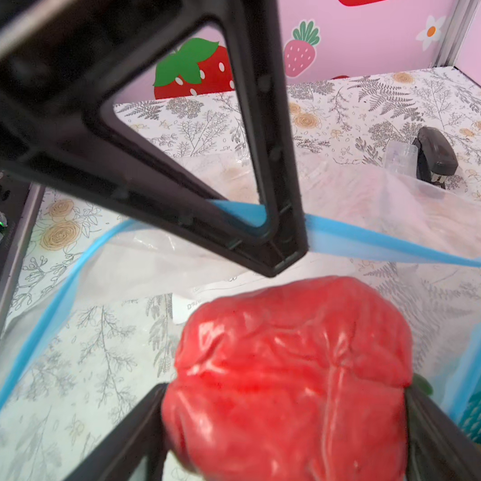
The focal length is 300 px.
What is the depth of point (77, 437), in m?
0.22
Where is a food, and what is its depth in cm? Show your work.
Pixel: (284, 409)
Endpoints: (166, 391), (403, 391)
Span in the image = 403 - 166 = 237 px
True span ≈ 6.4 cm
Depth = focal length · true span / span in the image = 300 · 6.4 / 237 = 8.1 cm
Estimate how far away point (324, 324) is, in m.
0.09
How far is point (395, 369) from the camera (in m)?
0.09
